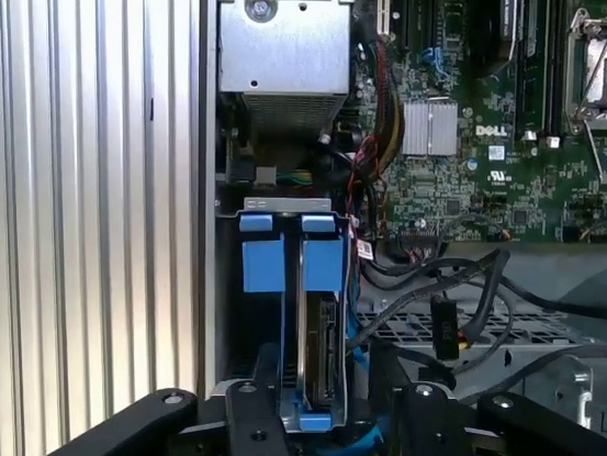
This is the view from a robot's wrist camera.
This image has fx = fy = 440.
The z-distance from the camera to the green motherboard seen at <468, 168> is 36.0 cm.
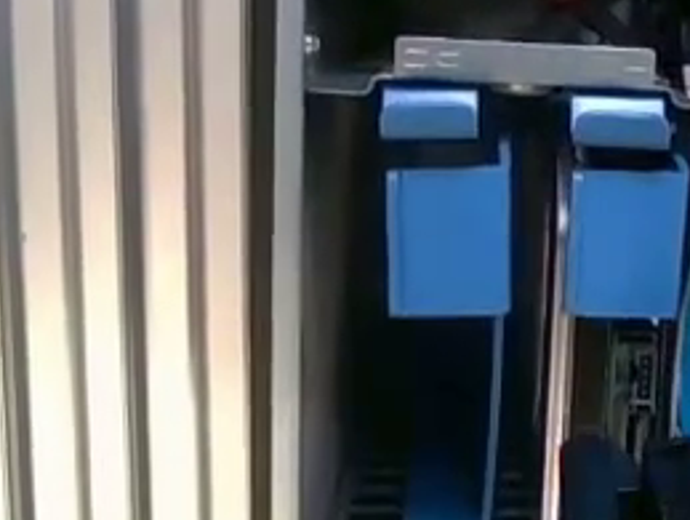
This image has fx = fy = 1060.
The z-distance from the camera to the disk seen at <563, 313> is 18.8 cm.
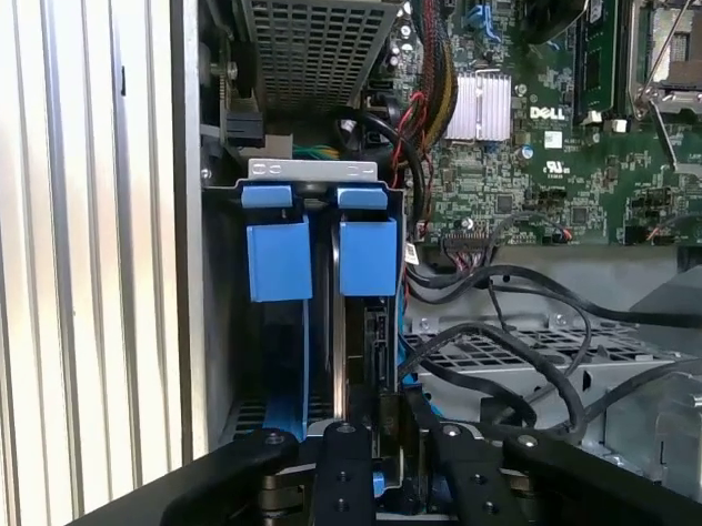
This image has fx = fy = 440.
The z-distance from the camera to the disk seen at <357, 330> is 16.1 cm.
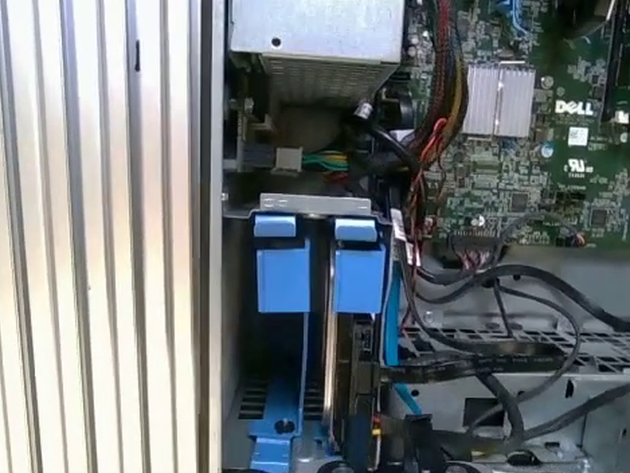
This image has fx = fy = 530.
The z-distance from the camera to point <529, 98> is 33.5 cm.
